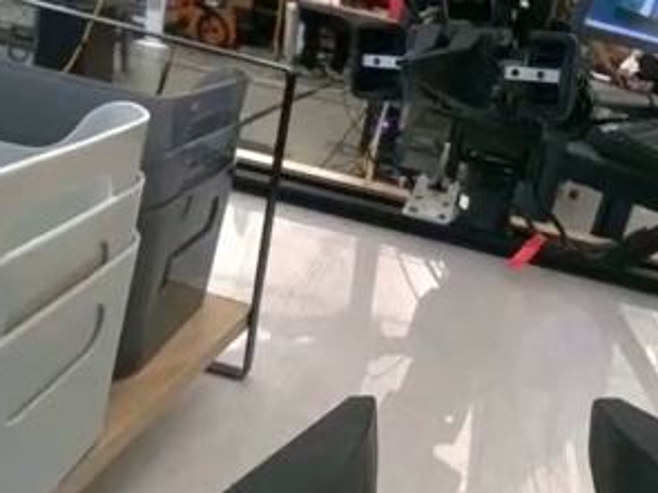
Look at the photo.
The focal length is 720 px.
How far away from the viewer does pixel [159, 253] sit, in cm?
~34.6 cm
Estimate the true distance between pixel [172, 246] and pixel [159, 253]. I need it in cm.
~1.5 cm
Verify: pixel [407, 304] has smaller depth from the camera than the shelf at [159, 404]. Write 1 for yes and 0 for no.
0
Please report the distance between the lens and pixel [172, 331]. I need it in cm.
~37.2 cm
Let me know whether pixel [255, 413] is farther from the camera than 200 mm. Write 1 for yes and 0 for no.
1
